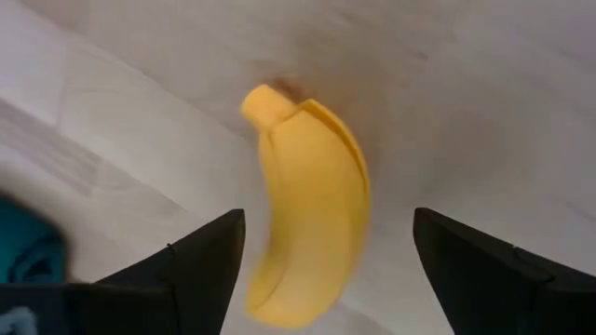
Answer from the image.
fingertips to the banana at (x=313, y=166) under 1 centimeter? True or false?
False.
